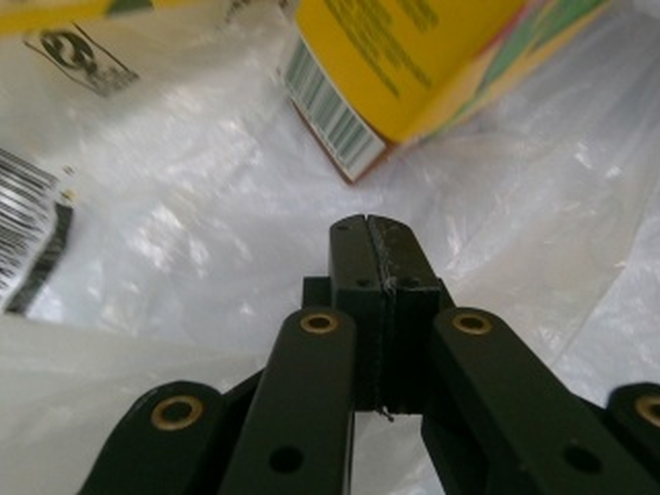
**Question:** How far does the surface at (582, 277) sit from the surface at (242, 194)?
**Answer:** 109 millimetres

**Question:** For this photo, is the surface at (545, 69) or the surface at (463, 302) closer to the camera?
**Answer:** The surface at (463, 302)

**Question:** So is the surface at (582, 277) further from the camera than 200 millimetres, would you say?
**Answer:** Nope

**Question:** Which is farther away in this picture, the surface at (100, 310) or the surface at (460, 227)?
**Answer:** The surface at (460, 227)

